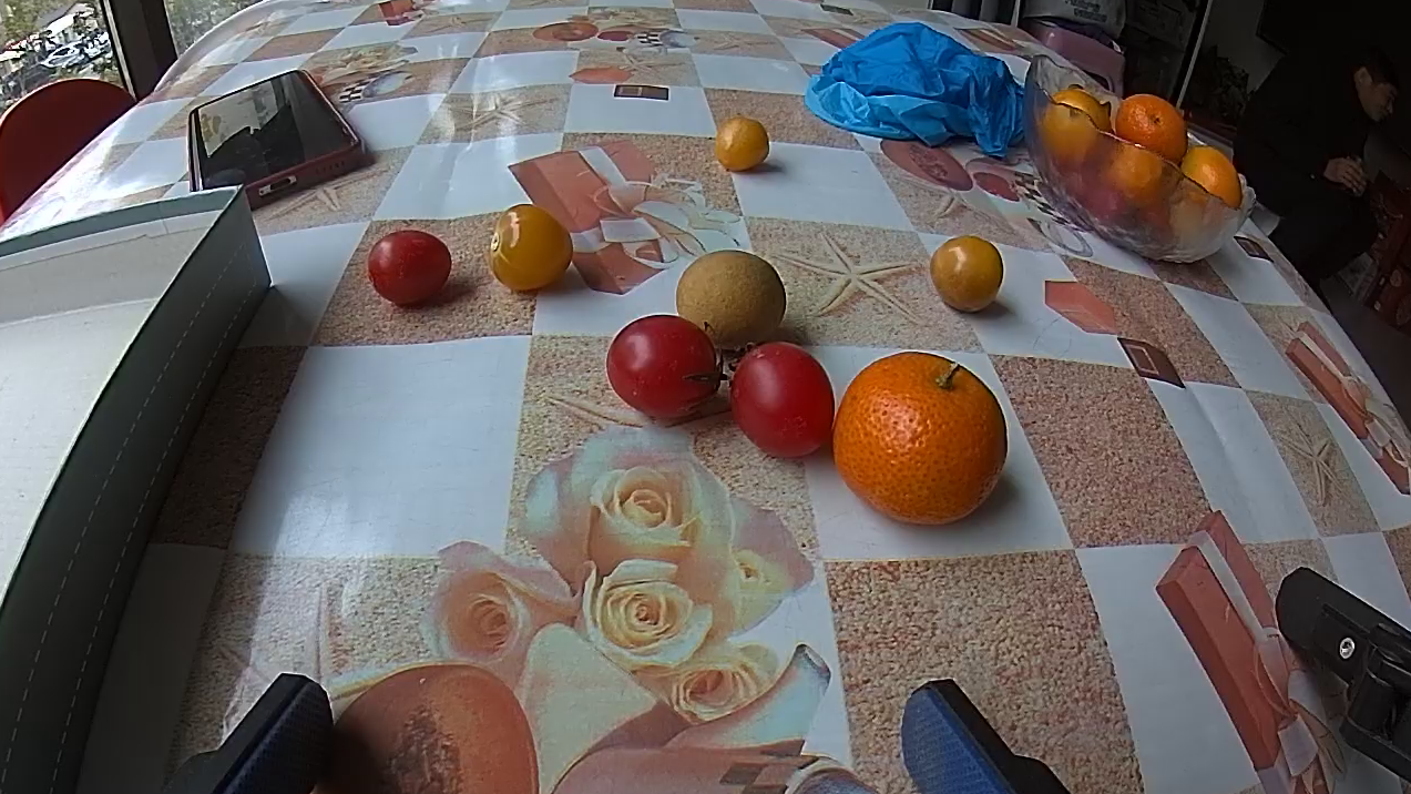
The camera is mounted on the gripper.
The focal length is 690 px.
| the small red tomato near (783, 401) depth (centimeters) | 14 |
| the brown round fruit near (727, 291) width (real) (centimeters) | 3 |
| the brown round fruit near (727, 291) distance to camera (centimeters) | 16 |
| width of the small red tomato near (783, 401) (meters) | 0.02 |
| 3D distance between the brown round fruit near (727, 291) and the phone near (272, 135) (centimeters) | 24 |
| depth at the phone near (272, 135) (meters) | 0.26 |
